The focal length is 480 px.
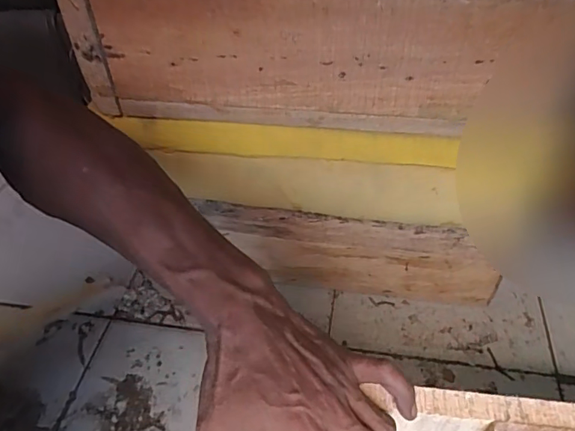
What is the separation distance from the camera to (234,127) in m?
0.50

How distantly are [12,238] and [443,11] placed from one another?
68.3 centimetres

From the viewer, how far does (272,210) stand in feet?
1.98

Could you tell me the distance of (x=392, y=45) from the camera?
1.356 feet

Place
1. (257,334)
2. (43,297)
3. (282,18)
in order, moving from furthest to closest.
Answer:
1. (43,297)
2. (282,18)
3. (257,334)

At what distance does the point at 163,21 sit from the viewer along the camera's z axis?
0.42 meters

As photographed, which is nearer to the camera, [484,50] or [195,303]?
[195,303]

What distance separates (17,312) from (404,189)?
52.7 cm

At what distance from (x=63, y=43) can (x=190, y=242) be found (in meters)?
0.45

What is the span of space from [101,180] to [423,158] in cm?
31.8

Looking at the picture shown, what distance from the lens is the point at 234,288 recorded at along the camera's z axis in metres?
0.33

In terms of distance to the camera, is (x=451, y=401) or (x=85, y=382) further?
(x=85, y=382)

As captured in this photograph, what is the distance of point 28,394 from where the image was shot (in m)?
0.60

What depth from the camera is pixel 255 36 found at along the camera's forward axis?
0.42 m

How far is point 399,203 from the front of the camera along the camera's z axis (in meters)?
0.53

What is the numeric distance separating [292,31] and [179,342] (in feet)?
1.40

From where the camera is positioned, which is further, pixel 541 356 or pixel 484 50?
pixel 541 356

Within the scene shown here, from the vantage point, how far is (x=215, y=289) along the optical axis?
1.080 feet

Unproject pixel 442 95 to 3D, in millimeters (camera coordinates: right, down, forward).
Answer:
(153, -118, 447)

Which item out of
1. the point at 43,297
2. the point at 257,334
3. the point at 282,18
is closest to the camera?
the point at 257,334

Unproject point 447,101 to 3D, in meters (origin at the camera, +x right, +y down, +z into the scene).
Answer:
(0.159, -0.113, 0.452)

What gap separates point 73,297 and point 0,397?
0.469 feet

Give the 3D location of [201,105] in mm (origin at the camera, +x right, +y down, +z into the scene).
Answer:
(-86, -114, 488)
